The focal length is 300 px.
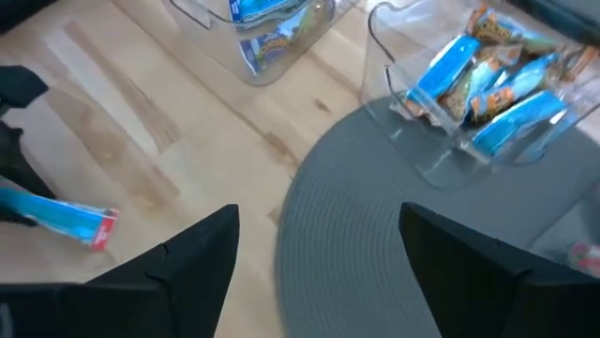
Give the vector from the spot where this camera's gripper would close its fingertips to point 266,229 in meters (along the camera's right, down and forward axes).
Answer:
(-0.041, 0.041, 0.188)

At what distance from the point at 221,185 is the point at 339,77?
0.18 m

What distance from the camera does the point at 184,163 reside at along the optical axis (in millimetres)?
322

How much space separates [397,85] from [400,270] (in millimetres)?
202

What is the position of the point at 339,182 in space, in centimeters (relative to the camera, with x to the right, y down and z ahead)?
(4.2, 1.5, 31.1)

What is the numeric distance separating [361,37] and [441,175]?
192 millimetres

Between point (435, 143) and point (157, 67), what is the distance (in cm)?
33.1

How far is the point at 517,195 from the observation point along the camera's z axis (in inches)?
11.87

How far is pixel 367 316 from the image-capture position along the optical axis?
268 mm

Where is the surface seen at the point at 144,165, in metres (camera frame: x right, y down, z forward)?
(-0.162, -0.002, 0.322)

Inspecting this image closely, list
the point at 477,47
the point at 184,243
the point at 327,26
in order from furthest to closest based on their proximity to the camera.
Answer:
1. the point at 327,26
2. the point at 477,47
3. the point at 184,243

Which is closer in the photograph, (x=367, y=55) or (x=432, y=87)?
(x=432, y=87)

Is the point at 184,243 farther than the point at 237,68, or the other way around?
the point at 237,68

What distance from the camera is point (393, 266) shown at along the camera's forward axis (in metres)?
0.28

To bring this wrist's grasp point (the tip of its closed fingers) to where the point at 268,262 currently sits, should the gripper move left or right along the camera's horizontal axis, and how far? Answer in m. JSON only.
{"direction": "left", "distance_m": 0.038}

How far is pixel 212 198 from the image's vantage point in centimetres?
30.8

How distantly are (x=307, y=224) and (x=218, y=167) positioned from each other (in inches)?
4.33

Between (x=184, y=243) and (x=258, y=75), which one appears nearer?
(x=184, y=243)

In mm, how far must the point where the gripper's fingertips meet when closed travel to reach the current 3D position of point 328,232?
191

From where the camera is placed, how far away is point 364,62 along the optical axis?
362 mm

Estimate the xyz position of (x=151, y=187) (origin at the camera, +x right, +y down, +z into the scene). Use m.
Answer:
(-0.151, 0.020, 0.314)

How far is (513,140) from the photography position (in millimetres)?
312

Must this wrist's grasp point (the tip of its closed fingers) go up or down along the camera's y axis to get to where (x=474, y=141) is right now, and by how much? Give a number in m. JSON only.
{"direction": "up", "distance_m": 0.045}

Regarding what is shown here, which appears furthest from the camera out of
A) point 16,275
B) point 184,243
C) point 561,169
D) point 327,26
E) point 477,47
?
point 327,26

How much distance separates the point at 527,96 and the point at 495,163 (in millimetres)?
77

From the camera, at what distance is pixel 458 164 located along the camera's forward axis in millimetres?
313

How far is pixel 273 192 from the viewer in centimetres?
30.9
